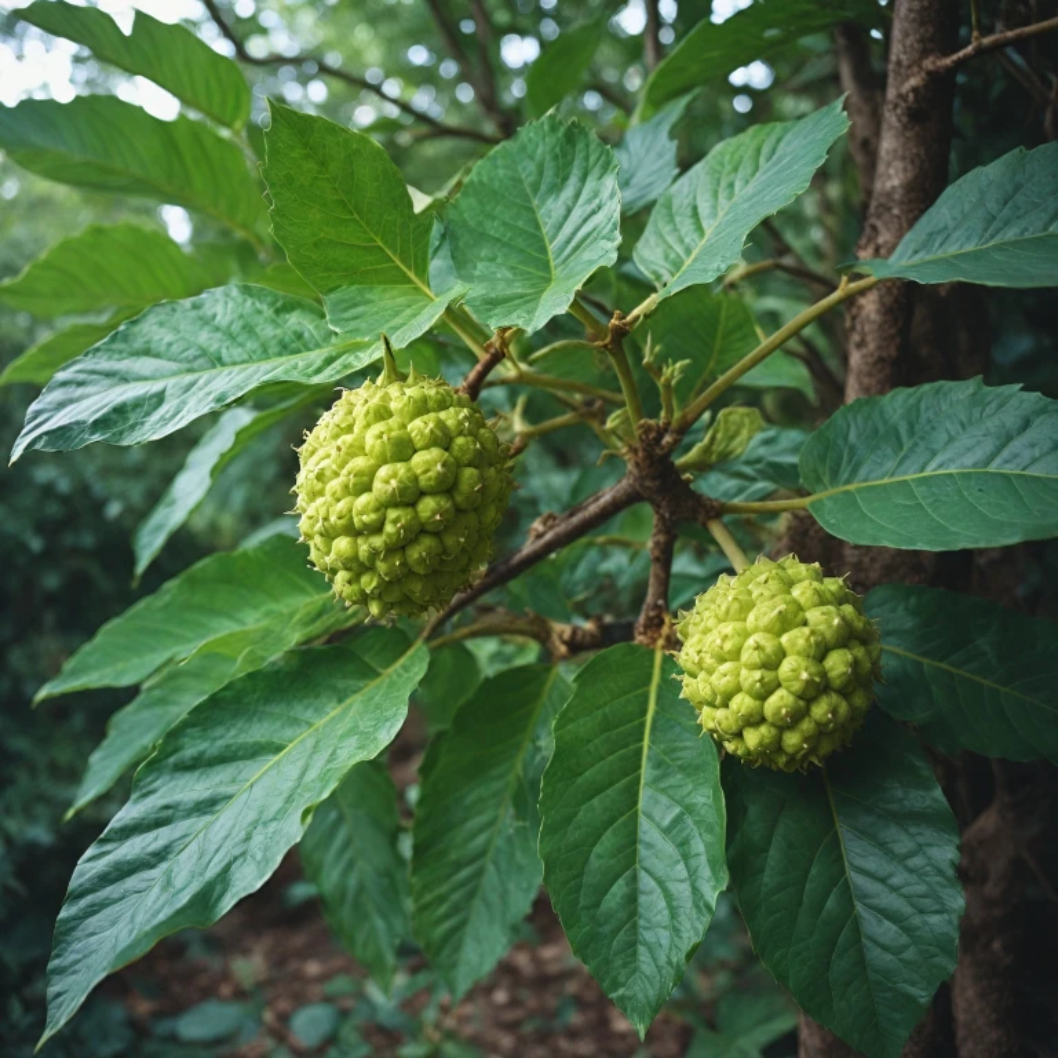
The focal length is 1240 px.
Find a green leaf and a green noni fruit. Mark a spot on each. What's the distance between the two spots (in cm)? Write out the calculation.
Green leaf: pixel (227, 802), depth: about 40.4 cm
Green noni fruit: pixel (401, 492), depth: about 38.0 cm
Difference across the image: about 11.7 cm
Depth difference = 40.4 - 38.0 = 2.4 cm
Total distance = sqrt(difference across the image^2 + depth difference^2) = sqrt(11.7^2 + 2.4^2) = 11.9 cm
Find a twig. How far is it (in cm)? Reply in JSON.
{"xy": [547, 543], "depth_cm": 46.5}
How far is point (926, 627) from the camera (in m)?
0.428
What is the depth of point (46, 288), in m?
0.559
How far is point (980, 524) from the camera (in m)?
0.376
